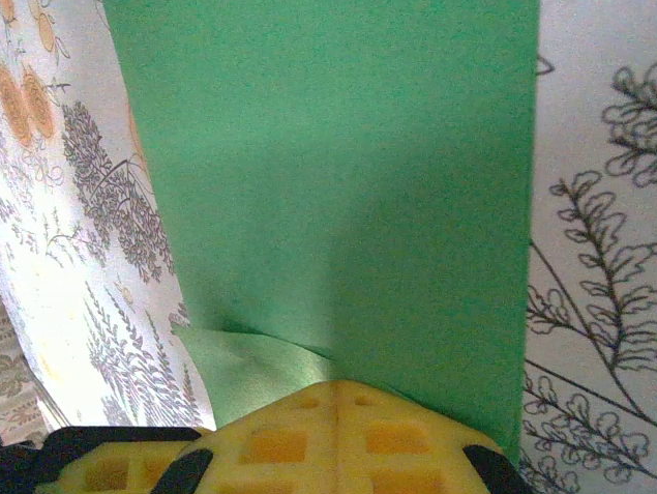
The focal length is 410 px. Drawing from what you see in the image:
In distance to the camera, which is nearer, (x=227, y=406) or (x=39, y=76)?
(x=227, y=406)

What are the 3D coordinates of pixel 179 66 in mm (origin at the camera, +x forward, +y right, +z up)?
(95, -35, 43)

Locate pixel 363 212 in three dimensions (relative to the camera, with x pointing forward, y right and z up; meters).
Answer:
(0.072, 0.006, 0.006)

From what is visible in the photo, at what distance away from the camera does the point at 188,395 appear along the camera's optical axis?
0.16 meters

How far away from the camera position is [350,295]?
0.265 ft

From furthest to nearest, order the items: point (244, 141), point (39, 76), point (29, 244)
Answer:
1. point (29, 244)
2. point (39, 76)
3. point (244, 141)

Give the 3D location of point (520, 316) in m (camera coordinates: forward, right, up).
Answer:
(0.059, 0.028, -0.010)

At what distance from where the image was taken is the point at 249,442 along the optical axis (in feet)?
0.22

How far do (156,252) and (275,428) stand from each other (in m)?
0.09

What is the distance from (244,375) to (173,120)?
2.90 inches

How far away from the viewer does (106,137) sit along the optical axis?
137 millimetres

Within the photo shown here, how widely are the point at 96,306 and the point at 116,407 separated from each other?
0.09 metres

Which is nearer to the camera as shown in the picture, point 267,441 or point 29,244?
point 267,441

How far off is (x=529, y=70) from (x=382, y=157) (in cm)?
2.4

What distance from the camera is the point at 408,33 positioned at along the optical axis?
0.06 meters

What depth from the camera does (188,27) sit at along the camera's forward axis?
0.289 ft

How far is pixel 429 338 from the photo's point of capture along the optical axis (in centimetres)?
7.1

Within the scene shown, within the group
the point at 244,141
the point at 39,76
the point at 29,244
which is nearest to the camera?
the point at 244,141

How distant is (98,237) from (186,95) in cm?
10.7

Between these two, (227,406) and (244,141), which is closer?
(244,141)

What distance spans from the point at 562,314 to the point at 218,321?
9.5 centimetres

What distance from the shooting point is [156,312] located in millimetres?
157

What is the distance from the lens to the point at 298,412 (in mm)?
75
